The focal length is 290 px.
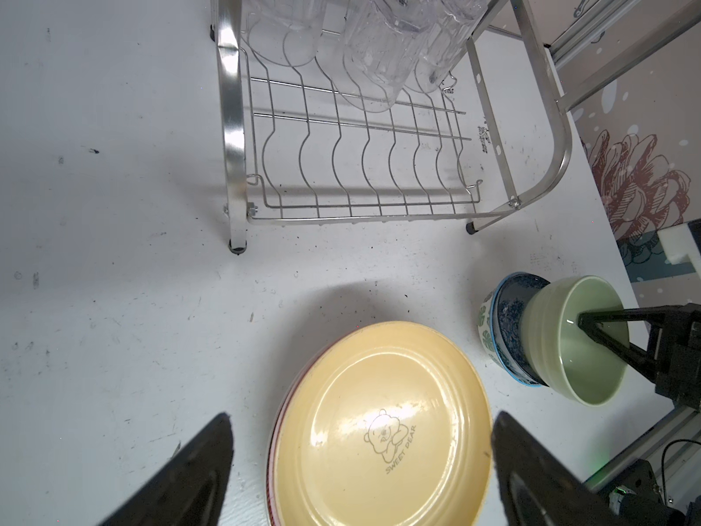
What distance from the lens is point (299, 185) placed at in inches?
13.02

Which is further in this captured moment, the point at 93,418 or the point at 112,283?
the point at 112,283

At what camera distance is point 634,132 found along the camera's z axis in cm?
56.5

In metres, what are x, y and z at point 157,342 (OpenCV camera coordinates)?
(-0.160, 0.062, 0.253)

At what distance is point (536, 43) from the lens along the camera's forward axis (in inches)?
12.01

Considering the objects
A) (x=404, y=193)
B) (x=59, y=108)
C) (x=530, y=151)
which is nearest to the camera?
(x=59, y=108)

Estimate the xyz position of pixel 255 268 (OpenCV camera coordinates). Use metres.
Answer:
(-0.093, 0.005, 0.295)

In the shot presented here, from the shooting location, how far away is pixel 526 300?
357 millimetres

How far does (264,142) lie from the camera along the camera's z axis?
326 millimetres

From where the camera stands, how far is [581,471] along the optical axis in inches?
15.50

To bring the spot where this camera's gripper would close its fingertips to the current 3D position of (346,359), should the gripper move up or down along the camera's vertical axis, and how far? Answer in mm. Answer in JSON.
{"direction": "down", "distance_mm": 28}

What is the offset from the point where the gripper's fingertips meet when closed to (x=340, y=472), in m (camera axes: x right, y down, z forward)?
(-0.011, 0.118, 0.162)

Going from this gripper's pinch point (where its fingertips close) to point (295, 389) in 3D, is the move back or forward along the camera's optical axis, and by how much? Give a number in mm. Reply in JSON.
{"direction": "forward", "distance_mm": 138}

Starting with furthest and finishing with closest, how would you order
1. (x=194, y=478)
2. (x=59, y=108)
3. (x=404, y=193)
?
(x=404, y=193) → (x=59, y=108) → (x=194, y=478)

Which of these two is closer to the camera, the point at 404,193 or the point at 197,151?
the point at 197,151

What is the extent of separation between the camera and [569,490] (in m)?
0.064

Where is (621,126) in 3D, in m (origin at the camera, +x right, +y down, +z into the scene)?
(0.557, -0.262, 0.582)

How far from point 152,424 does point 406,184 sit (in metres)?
0.348

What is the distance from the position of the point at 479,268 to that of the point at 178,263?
0.359 metres

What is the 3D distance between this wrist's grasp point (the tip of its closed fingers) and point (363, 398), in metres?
0.186

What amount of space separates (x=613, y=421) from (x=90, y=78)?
29.98 inches

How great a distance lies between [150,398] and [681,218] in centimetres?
83.3

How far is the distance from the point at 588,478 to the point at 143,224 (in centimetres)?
61.1

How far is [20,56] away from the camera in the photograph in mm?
262

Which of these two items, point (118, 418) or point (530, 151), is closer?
point (118, 418)

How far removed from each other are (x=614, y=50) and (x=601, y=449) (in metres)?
0.702

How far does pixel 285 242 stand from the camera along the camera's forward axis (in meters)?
0.312
